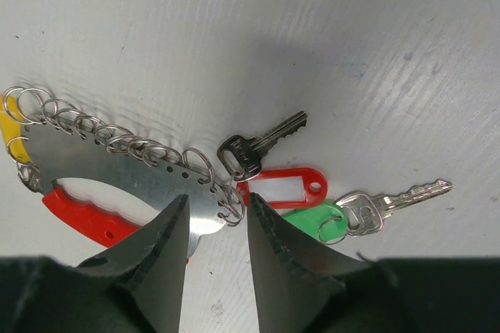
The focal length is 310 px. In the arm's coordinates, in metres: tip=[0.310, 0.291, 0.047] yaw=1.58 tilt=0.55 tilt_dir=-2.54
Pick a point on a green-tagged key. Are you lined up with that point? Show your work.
Green-tagged key: pixel (320, 221)
Where the gripper would land: (235, 172)
Offset right in the image ≈ 0.049 m
Offset up in the image ≈ -0.022 m
Image right, in the arm's axes = (cos(yaw), sin(yaw)) = (cos(1.58), sin(1.58)) = (-0.009, 1.000)
Image up, in the arm's axes = (-sin(yaw), cos(yaw)) = (-1.000, -0.009)
Move = offset right × image right + offset up × image up = 0.049 × (-0.009, 1.000) + (-0.022) × (-1.000, -0.009) = (0.022, 0.049) m
New position = tip + move = (0.310, 0.291) + (0.022, 0.049) = (0.332, 0.340) m
Length of the move = √(0.022² + 0.049²) = 0.054 m
Lined up (within 0.02 m)? 0.054 ≥ 0.02, so no
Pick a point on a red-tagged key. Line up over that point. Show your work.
Red-tagged key: pixel (315, 188)
Where the gripper would land: (235, 172)
Offset right in the image ≈ 0.044 m
Offset up in the image ≈ -0.004 m
Image right, in the arm's axes = (cos(yaw), sin(yaw)) = (cos(1.58), sin(1.58)) = (-0.009, 1.000)
Image up, in the arm's axes = (-sin(yaw), cos(yaw)) = (-1.000, -0.009)
Move = offset right × image right + offset up × image up = 0.044 × (-0.009, 1.000) + (-0.004) × (-1.000, -0.009) = (0.004, 0.044) m
New position = tip + move = (0.310, 0.291) + (0.004, 0.044) = (0.314, 0.335) m
Length of the move = √(0.004² + 0.044²) = 0.044 m
Lined up before the move (within 0.02 m)? 0.044 ≥ 0.02, so no
